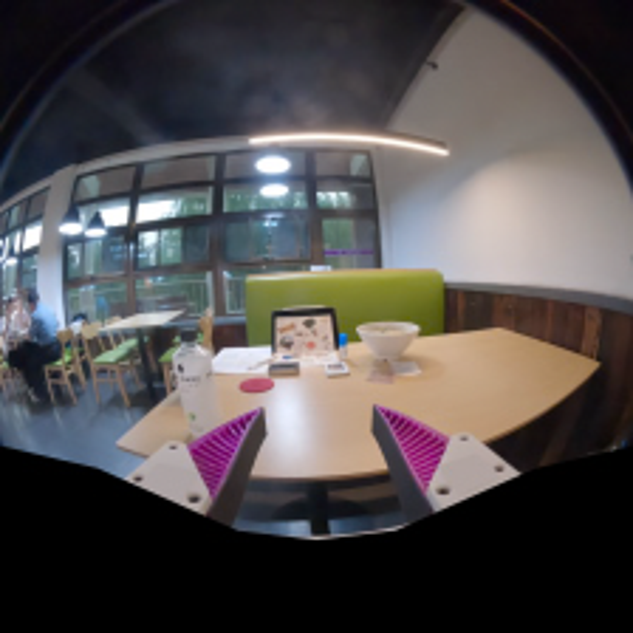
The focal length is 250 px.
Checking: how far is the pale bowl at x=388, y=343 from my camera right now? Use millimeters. 714 millimeters.
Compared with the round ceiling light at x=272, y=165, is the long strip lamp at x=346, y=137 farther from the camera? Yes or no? No
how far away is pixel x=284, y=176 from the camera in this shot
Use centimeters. Pixel x=284, y=176 sits about 317 centimeters away.
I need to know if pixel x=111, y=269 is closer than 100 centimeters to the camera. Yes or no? No
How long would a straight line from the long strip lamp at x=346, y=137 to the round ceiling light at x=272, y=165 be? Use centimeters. Close to 116 centimeters.
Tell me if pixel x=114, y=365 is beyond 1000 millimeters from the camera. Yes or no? Yes
